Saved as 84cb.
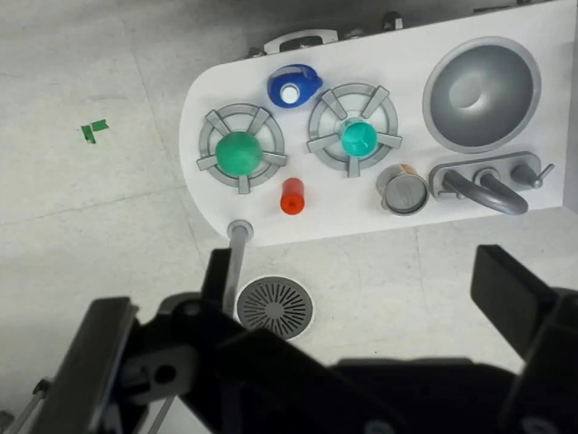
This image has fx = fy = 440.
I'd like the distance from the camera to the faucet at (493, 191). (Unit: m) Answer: approximately 0.595 m
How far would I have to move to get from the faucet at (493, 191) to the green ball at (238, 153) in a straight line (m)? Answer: approximately 0.347 m
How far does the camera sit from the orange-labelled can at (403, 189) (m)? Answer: approximately 0.645 m
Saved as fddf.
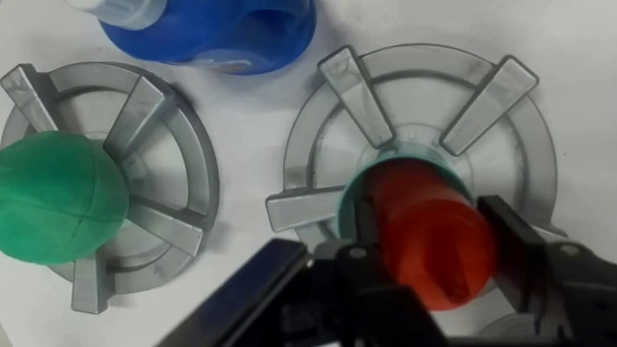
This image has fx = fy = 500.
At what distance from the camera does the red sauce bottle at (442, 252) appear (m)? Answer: approximately 0.140 m
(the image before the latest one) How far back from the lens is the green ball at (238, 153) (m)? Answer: approximately 0.615 m
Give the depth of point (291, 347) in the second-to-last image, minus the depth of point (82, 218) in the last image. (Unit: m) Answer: -0.136 m
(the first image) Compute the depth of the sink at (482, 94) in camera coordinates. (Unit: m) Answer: approximately 0.681 m
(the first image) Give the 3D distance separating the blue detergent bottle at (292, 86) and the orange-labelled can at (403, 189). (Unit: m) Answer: approximately 0.224 m
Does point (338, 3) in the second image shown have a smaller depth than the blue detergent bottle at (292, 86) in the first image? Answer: yep
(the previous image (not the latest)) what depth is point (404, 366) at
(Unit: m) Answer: approximately 0.095 m
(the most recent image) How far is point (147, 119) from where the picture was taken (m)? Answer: approximately 0.259 m
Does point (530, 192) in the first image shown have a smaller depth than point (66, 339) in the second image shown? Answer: nope
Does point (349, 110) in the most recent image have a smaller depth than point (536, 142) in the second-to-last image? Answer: yep
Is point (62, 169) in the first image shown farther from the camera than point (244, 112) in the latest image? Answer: yep
